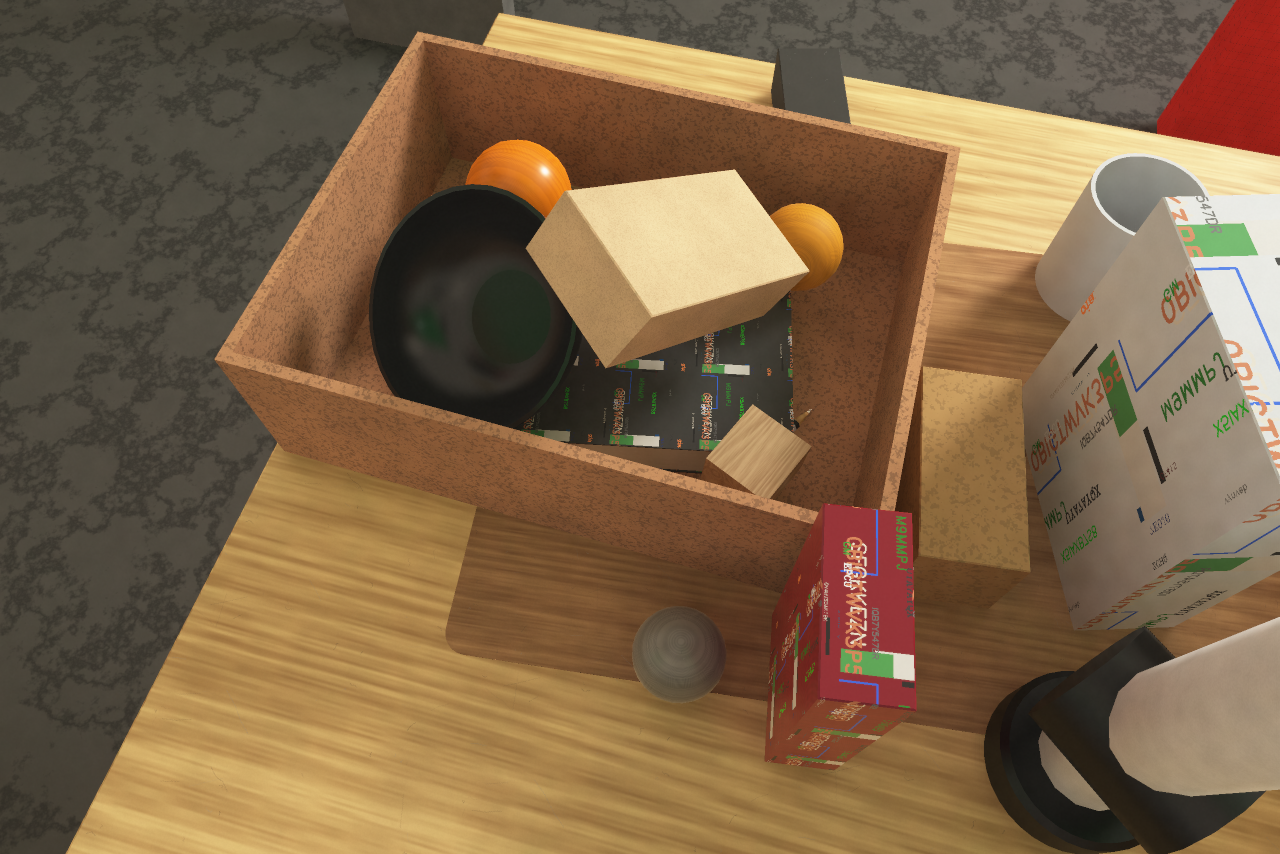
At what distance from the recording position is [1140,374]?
49.6 cm

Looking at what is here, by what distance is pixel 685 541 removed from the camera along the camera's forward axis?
561mm

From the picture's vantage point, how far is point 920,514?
21.22 inches

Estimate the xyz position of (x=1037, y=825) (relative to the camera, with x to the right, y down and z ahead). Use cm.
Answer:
(22.0, 22.1, 50.1)

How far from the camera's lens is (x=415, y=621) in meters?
0.58

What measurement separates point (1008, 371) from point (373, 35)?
1.81 meters

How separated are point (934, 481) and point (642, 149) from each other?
1.103 ft

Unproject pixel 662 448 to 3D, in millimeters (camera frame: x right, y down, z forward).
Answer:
(15, 14, 598)

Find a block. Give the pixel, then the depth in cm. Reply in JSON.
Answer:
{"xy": [756, 456], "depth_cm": 55.9}

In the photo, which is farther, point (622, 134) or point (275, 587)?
point (622, 134)

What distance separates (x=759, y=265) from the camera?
54.6cm

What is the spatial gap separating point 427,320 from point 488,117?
195 millimetres

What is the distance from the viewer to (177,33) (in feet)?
6.72

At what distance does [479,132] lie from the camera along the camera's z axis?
0.73m

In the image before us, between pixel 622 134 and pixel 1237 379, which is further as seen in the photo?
pixel 622 134

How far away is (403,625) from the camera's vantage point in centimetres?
58.0

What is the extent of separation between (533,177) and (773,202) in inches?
7.61

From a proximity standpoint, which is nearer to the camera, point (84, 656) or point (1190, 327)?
point (1190, 327)
